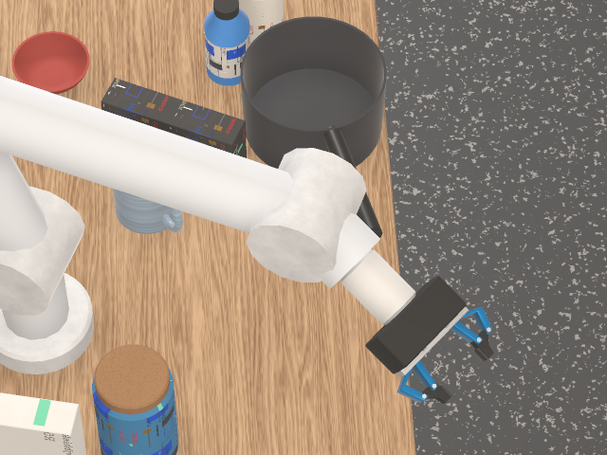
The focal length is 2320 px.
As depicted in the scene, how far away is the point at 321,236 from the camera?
90.97 inches

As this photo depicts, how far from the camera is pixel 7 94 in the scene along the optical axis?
2.268 meters

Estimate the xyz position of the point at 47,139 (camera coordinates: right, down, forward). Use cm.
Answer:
(-25.1, -8.6, 227.5)

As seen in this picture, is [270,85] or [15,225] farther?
[270,85]

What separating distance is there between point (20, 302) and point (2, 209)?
0.130 m

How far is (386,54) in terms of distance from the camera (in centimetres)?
402.7

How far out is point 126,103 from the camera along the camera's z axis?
2660mm

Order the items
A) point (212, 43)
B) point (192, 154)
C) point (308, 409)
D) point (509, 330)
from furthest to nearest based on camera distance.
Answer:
point (509, 330)
point (212, 43)
point (308, 409)
point (192, 154)

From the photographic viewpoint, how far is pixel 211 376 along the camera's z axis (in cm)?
256.2

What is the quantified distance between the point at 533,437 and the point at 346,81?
0.992m

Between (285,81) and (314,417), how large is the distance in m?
0.465

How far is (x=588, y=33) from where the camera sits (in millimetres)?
4055

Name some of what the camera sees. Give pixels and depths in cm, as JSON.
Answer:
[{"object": "bowl", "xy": [51, 62], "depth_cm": 281.0}, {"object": "jar", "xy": [135, 403], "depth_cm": 237.0}]

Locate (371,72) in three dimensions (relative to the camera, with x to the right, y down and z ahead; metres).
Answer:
(0.080, -0.184, 2.751)

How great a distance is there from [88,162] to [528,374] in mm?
1512

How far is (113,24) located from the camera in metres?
2.850

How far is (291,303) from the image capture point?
2.617 meters

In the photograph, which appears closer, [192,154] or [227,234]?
[192,154]
